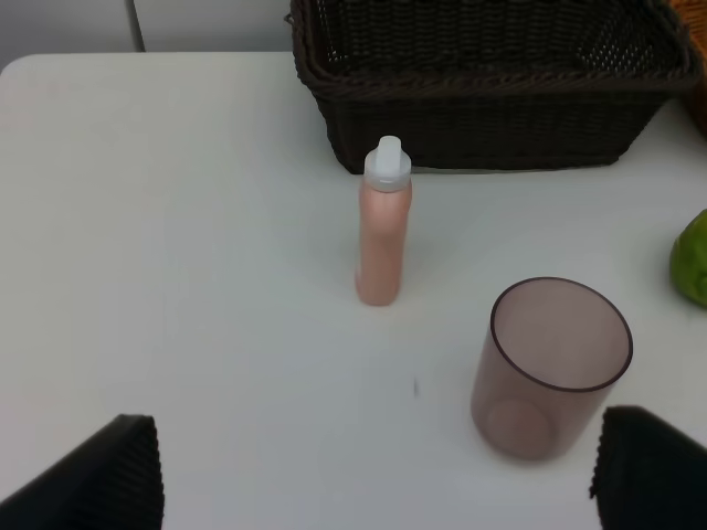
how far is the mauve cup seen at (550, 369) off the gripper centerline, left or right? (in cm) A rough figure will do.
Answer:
right by 11
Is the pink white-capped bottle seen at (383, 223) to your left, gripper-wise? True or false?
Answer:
False
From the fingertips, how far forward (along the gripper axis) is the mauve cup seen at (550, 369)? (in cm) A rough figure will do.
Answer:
24
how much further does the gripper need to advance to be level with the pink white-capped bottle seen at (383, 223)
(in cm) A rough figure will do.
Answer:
29
